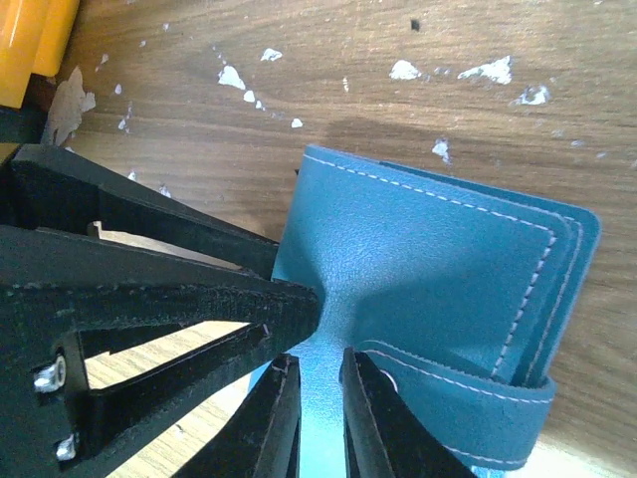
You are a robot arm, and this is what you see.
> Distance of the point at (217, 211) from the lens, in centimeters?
15 centimeters
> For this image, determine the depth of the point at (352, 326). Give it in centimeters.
10 centimeters
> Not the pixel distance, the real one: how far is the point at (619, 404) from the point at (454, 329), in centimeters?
5 centimeters
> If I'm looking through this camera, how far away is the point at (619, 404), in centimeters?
9 centimeters
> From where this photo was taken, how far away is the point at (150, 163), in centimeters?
17 centimeters
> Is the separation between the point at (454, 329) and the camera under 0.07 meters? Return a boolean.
false
